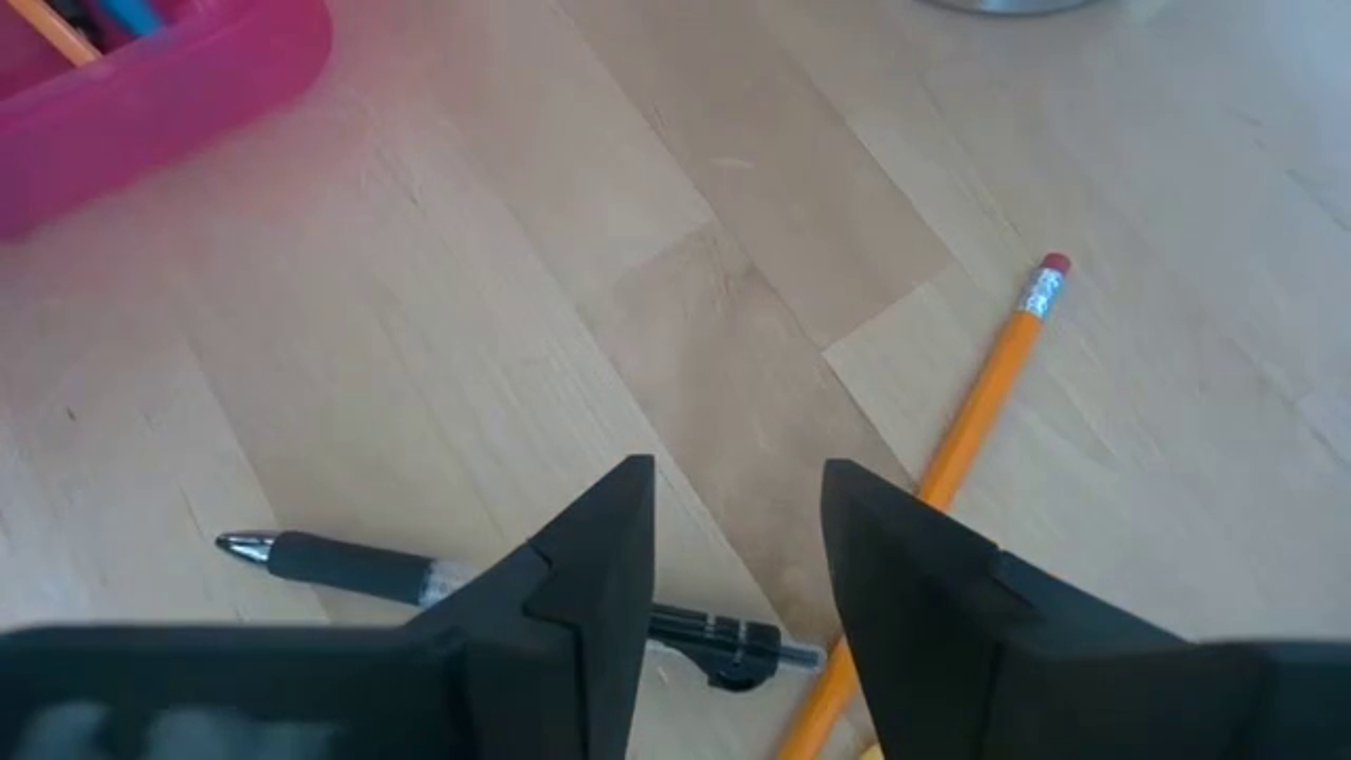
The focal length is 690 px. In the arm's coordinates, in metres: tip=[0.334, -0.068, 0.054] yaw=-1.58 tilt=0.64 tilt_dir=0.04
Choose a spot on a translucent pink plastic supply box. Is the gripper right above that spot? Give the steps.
Translucent pink plastic supply box: pixel (106, 119)
Going straight down, the gripper lands at: (726, 524)
Gap right in the image ~ -0.156 m
Gap up in the image ~ 0.099 m
Image right, in the arm's axes = (cos(yaw), sin(yaw)) = (cos(-1.58), sin(-1.58)) = (-0.009, -1.000)
Image up, in the arm's axes = (-sin(yaw), cos(yaw)) = (1.000, -0.009)
Move = gap right * image right + gap up * image up = -0.156 * (-0.009, -1.000) + 0.099 * (1.000, -0.009) = (0.100, 0.155) m
Target = tip + move = (0.334, -0.068) + (0.100, 0.155) = (0.434, 0.087) m
Length of the move = sqrt(0.100**2 + 0.155**2) = 0.184 m
Lined up (within 0.02 m)? 0.184 >= 0.02, so no
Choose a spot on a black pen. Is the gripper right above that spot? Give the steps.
Black pen: pixel (739, 651)
Going straight down, the gripper lands at: (726, 524)
Gap right in the image ~ 0.002 m
Gap up in the image ~ -0.029 m
Image right, in the arm's axes = (cos(yaw), sin(yaw)) = (cos(-1.58), sin(-1.58)) = (-0.009, -1.000)
Image up, in the arm's axes = (-sin(yaw), cos(yaw)) = (1.000, -0.009)
Move = gap right * image right + gap up * image up = 0.002 * (-0.009, -1.000) + (-0.029) * (1.000, -0.009) = (-0.029, -0.002) m
Target = tip + move = (0.334, -0.068) + (-0.029, -0.002) = (0.305, -0.070) m
Length of the move = sqrt((-0.029)**2 + (-0.002)**2) = 0.029 m
Lined up (within 0.02 m)? 0.029 >= 0.02, so no
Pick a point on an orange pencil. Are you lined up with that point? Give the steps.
Orange pencil: pixel (1005, 359)
Going straight down, the gripper lands at: (726, 524)
Gap right in the image ~ 0.072 m
Gap up in the image ~ 0.040 m
Image right, in the arm's axes = (cos(yaw), sin(yaw)) = (cos(-1.58), sin(-1.58)) = (-0.009, -1.000)
Image up, in the arm's axes = (-sin(yaw), cos(yaw)) = (1.000, -0.009)
Move = gap right * image right + gap up * image up = 0.072 * (-0.009, -1.000) + 0.040 * (1.000, -0.009) = (0.039, -0.072) m
Target = tip + move = (0.334, -0.068) + (0.039, -0.072) = (0.373, -0.140) m
Length of the move = sqrt(0.039**2 + (-0.072)**2) = 0.082 m
Lined up (within 0.02 m)? 0.082 >= 0.02, so no
